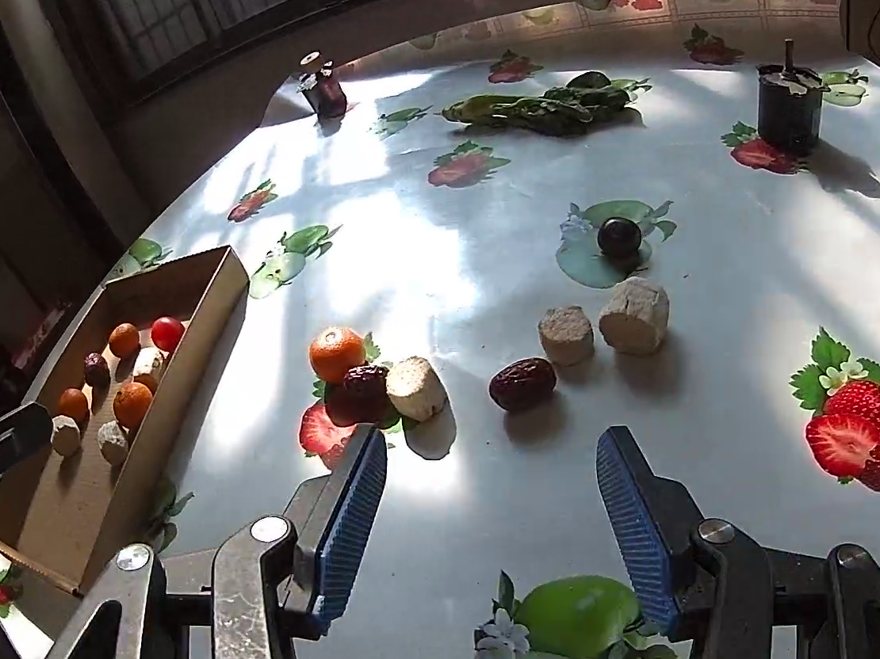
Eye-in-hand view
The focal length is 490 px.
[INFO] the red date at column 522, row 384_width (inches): 0.9
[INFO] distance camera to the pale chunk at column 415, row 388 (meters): 0.232
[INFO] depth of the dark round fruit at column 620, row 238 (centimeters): 28.4
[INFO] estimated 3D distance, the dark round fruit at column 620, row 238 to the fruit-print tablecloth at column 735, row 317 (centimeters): 8.4
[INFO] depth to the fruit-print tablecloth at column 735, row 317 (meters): 0.238
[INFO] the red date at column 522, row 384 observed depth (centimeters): 22.3
